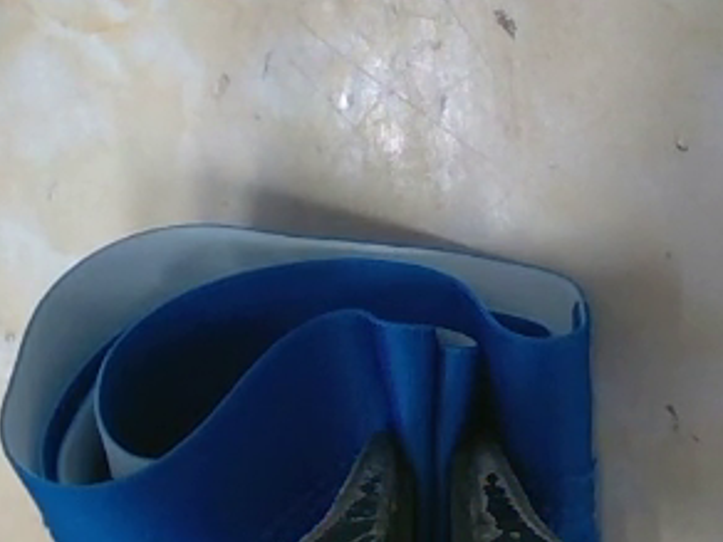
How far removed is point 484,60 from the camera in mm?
132

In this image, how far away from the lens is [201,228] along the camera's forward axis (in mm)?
159

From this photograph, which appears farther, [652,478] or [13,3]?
[13,3]

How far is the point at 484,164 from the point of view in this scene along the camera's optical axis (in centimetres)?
13.7

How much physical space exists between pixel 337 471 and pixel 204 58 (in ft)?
0.199

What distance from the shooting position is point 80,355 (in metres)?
0.159

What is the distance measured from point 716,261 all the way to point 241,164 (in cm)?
6.9

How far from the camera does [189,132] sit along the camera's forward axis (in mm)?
161

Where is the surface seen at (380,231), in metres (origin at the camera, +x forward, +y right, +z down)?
(0.150, 0.003, -0.005)

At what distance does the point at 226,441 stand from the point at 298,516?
0.050 ft

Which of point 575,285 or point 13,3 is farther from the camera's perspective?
point 13,3

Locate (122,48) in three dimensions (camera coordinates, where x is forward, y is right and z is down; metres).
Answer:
(0.162, -0.034, -0.032)

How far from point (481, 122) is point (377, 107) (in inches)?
0.59

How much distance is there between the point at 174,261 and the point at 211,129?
20 millimetres

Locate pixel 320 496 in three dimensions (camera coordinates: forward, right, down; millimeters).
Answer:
(148, -5, 31)

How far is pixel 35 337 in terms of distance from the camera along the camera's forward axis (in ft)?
0.532

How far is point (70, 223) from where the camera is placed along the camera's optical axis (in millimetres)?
181

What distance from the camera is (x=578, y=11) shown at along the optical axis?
0.123 meters

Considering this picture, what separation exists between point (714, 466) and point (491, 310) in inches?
1.40

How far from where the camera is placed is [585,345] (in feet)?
0.429
